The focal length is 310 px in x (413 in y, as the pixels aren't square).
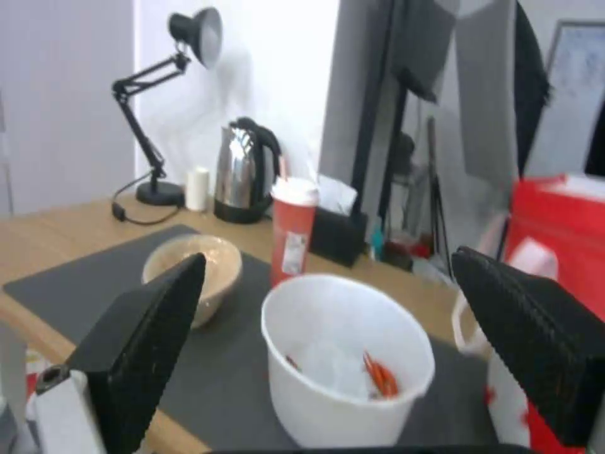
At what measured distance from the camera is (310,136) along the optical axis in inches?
37.36

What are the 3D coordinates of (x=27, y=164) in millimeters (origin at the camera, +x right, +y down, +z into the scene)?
(-987, -173, 1075)

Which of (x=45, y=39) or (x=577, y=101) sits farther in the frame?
(x=577, y=101)

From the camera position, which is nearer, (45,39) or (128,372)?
(128,372)

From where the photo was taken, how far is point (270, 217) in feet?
3.469

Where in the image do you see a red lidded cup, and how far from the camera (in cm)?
[292, 234], 54.5 cm

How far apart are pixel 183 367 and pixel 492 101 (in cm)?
171.3

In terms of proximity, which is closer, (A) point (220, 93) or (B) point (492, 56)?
(A) point (220, 93)

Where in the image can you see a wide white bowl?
(347, 359)

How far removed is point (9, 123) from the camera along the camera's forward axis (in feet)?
3.350

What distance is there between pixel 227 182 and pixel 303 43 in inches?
15.19

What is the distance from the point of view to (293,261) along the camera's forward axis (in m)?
0.561

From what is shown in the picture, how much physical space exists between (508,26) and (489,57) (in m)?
0.160

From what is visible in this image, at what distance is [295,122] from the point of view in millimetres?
965

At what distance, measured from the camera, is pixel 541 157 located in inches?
92.02

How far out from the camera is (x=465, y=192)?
3.070 m

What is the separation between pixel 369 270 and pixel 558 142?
7.511 feet

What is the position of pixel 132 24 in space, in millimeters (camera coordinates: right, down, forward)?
(-687, -609, 1202)

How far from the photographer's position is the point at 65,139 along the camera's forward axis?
113.5cm
